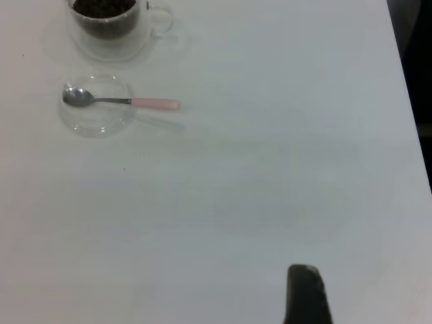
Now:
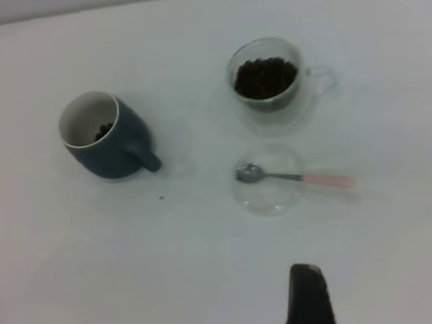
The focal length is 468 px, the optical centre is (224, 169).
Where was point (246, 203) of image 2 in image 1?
[71, 124]
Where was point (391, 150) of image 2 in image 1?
[215, 91]
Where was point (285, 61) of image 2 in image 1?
out of view
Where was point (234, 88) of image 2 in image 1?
[72, 8]
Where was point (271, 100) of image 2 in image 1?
[108, 20]
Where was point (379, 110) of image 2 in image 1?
[209, 58]
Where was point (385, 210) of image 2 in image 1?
[204, 139]
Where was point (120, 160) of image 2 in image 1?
out of view
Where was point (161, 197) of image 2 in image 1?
out of view
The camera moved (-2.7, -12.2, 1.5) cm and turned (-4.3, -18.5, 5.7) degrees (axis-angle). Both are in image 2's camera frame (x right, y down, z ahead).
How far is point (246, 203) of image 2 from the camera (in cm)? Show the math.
Match in image 1: (71, 124)
Lens distortion: small
Corrected for the turn = (71, 124) rotated by (4.3, 18.5, -5.7) degrees = (221, 99)
Parallax in y = 99 - 203 = -104 px
Pixels from centre = 99 - 169 = -70 px
Depth = (focal length * move down - pixels from centre * move ahead) / parallax = (468 * (-12.2) - (-70) * 1.5) / (-104) = (-5709.6 - (-105)) / (-104) = -5604.6 / (-104) = 53.9 cm
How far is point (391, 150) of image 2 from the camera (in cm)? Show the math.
Match in image 1: (215, 91)
Lens distortion: small
Corrected for the turn = (215, 91) rotated by (4.3, 18.5, -5.7) degrees = (361, 43)
Parallax in y = 43 - 150 = -107 px
Pixels from centre = 43 - 169 = -126 px
Depth = (focal length * move down - pixels from centre * move ahead) / parallax = (468 * (-12.2) - (-126) * 1.5) / (-107) = (-5709.6 - (-189)) / (-107) = -5520.6 / (-107) = 51.6 cm
